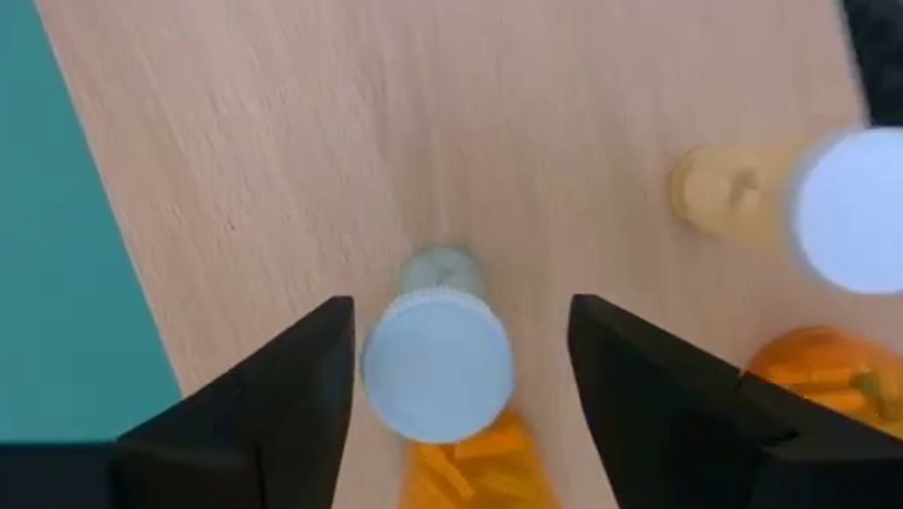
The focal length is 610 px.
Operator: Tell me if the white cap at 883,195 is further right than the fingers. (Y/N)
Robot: Y
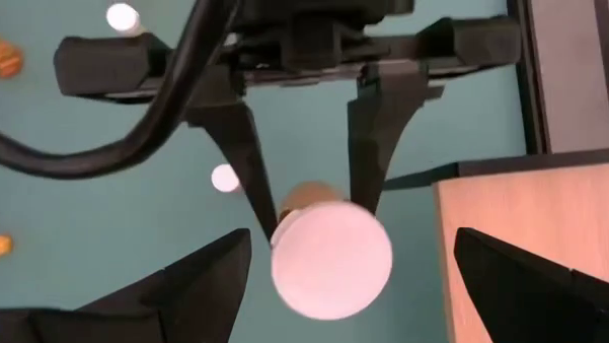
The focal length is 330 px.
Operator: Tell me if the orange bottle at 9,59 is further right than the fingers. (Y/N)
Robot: N
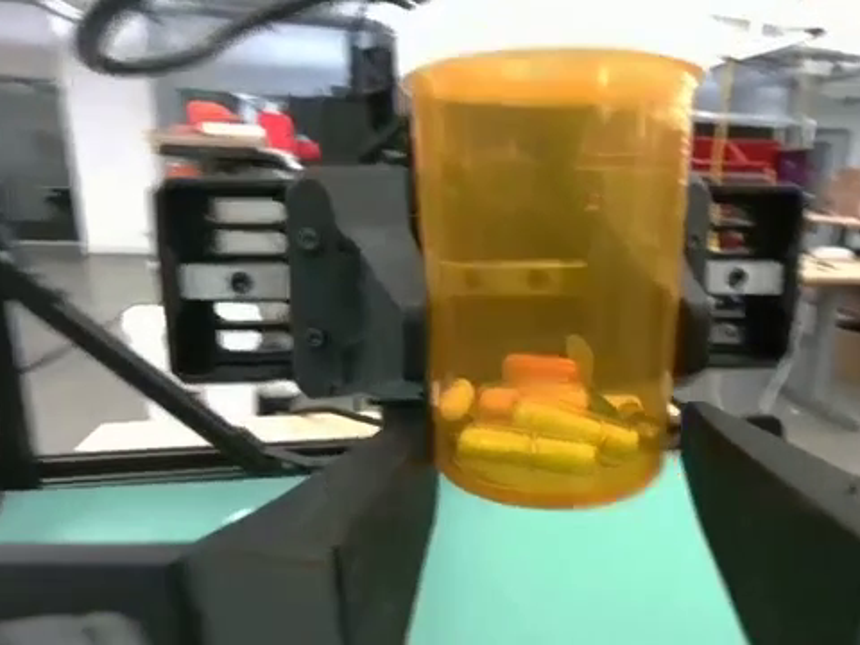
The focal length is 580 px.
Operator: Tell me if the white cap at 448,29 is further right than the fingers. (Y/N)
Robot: N
